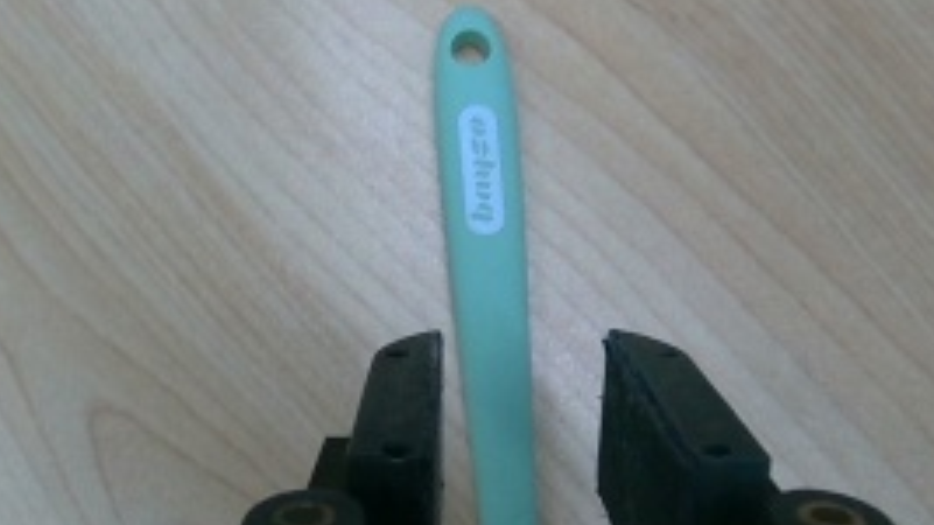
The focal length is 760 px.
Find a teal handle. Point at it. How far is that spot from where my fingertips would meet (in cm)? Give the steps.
Where the fingertips would meet: at (520, 390), depth ≈ 11.2 cm
Teal handle: at (473, 75), depth ≈ 14.5 cm
Forward = object depth − fingertip depth = 14.5 − 11.2 = 3.3 cm
Right of the fingertips ≈ -0.6 cm
Down from the fingertips ≈ -5.8 cm
Distance = √(forward² + right² + down²) = √(3.3² + (-0.6)² + (-5.8)²) = 6.7 cm
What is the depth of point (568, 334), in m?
0.144
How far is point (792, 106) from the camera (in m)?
0.150
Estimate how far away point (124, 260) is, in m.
0.144
